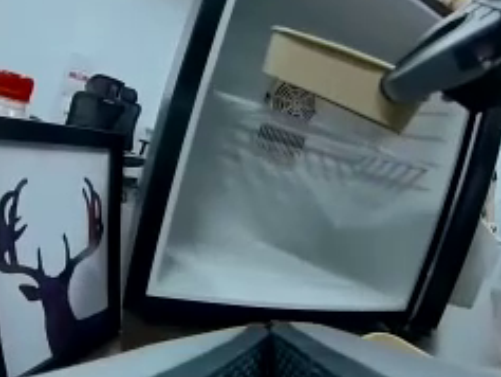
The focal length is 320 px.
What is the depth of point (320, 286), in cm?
44.7
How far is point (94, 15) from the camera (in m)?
2.845
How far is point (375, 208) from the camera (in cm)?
55.2
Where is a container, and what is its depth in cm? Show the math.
Position in the image: (332, 77)
Edge pixels: (330, 102), (353, 50)
Size in pixels = √((353 - 330)² + (102 - 50)²) = 57 px
Physical size ≈ 5.0 cm
Depth = focal length · physical size / size in pixels = 320 · 5.0 / 57 = 28.1 cm
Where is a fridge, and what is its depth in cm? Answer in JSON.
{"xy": [311, 159], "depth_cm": 58.6}
